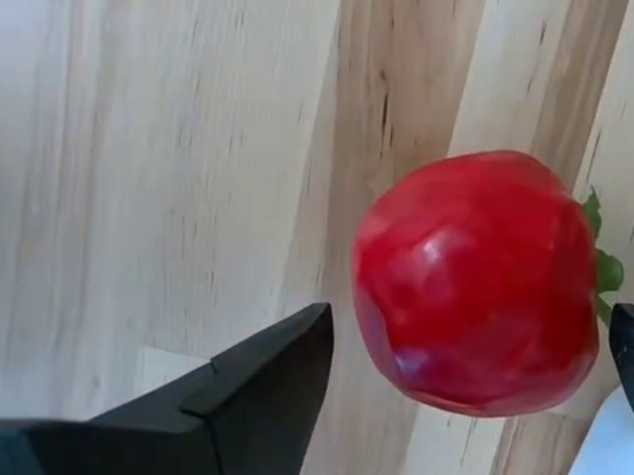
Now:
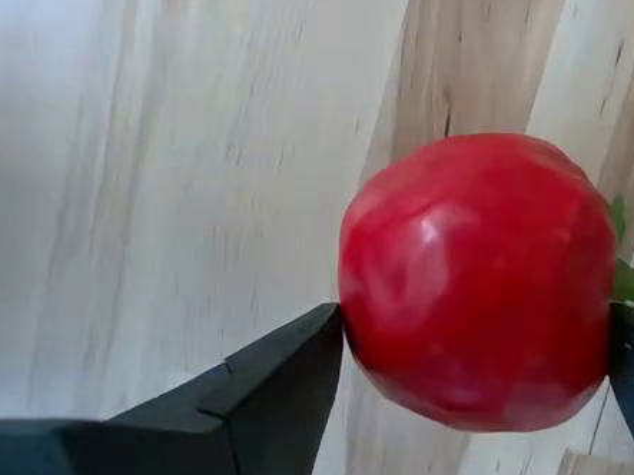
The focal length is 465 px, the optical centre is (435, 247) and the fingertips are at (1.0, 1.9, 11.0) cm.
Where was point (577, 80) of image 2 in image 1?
[505, 60]
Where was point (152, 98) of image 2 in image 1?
[104, 89]
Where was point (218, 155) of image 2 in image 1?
[170, 142]
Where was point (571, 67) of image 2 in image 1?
[499, 48]
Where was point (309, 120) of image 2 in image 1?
[256, 105]
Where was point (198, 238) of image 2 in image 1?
[156, 221]
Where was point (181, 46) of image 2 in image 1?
[128, 40]
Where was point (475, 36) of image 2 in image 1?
[407, 21]
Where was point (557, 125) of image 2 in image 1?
[488, 103]
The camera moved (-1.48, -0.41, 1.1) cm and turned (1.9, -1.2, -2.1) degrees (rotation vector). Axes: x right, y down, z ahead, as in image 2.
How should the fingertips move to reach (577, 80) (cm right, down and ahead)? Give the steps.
Match in image 1: (505, 60)
Lens distortion: small
Corrected for the turn = (505, 60) rotated by (-1.9, 1.2, 2.1) degrees = (521, 80)
Disparity in x = 521 - 577 = -56 px
Pixels from centre = 521 - 435 = 86 px
Depth = (focal length * move right - pixels from centre * move ahead) / disparity = (465 * (-1.48) - 86 * 1.1) / (-56) = (-688.2 - 94.6) / (-56) = -782.8 / (-56) = 14.0 cm
Right of the camera = (x - centre x) * depth / focal length = (577 - 435) * 14.0 / 465 = 4.3 cm
Down from the camera = (y - centre y) * depth / focal length = (80 - 247) * 14.0 / 465 = -5.0 cm
From the fingertips = (right, down, depth) - fingertips = (4.3, -5.0, 14.0) - (1.0, 1.9, 11.0) = (3.3, -6.9, 3.0) cm
Between the fingers? no
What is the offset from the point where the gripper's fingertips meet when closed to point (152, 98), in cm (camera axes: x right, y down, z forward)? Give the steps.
Match in image 1: (104, 89)
Lens distortion: small
Corrected for the turn = (104, 89) rotated by (-1.9, 1.2, 2.1) degrees = (127, 97)
Disparity in x = 127 - 152 = -25 px
Pixels from centre = 127 - 435 = -308 px
Depth = (focal length * move right - pixels from centre * move ahead) / disparity = (465 * (-1.48) - (-308) * 1.1) / (-25) = (-688.2 - (-338.8)) / (-25) = -349.4 / (-25) = 14.0 cm
Right of the camera = (x - centre x) * depth / focal length = (152 - 435) * 14.0 / 465 = -8.5 cm
Down from the camera = (y - centre y) * depth / focal length = (98 - 247) * 14.0 / 465 = -4.5 cm
From the fingertips = (right, down, depth) - fingertips = (-8.5, -4.5, 14.0) - (1.0, 1.9, 11.0) = (-9.5, -6.4, 3.0) cm
Between the fingers? no
